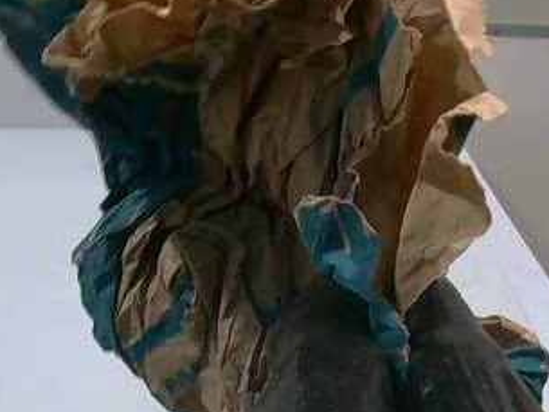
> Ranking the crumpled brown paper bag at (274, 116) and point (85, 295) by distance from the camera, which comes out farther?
Point (85, 295) lies farther out.
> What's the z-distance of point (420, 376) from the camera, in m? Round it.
0.07 m.
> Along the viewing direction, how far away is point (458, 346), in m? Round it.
The depth is 0.07 m.
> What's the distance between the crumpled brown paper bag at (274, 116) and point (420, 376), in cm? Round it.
~6 cm
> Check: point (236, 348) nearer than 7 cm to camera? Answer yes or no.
No
